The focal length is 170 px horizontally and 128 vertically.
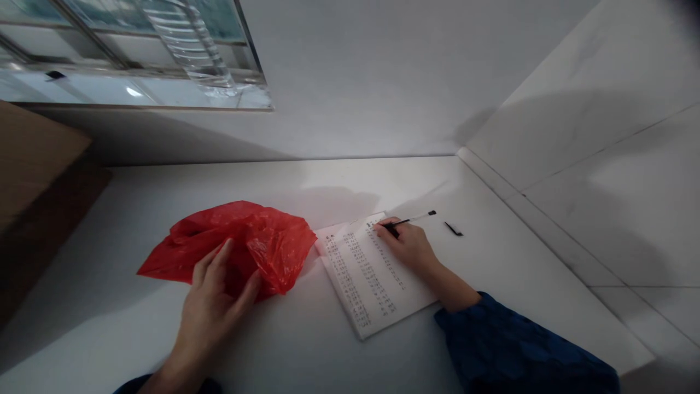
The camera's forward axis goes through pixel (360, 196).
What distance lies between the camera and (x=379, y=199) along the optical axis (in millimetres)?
405

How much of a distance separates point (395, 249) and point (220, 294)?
0.240m

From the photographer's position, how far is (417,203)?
40.6 centimetres

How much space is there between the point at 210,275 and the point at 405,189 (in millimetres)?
403

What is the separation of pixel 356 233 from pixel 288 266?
149mm

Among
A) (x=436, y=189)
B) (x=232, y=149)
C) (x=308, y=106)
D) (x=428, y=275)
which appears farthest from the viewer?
(x=436, y=189)

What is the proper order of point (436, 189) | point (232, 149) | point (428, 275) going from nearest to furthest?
point (428, 275), point (232, 149), point (436, 189)

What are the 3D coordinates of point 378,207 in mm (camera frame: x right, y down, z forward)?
(40, 32, 386)

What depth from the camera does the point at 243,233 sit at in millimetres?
263

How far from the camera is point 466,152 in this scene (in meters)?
0.546

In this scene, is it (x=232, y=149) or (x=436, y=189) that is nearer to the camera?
(x=232, y=149)

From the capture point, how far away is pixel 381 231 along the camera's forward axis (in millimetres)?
309

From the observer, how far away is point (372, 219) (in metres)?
0.356

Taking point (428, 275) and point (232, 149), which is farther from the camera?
point (232, 149)

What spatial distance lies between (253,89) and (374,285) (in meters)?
0.541

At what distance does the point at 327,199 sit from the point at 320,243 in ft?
0.423

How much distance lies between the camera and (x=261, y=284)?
0.232m

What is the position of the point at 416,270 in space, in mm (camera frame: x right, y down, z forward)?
(88, 153, 272)

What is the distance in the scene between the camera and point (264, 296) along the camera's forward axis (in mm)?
235

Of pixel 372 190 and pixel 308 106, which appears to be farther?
pixel 372 190

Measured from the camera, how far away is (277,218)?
0.246 meters

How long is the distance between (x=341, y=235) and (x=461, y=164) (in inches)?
19.15

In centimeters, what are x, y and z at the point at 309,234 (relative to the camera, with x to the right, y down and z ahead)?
(-6.7, 6.5, 22.4)
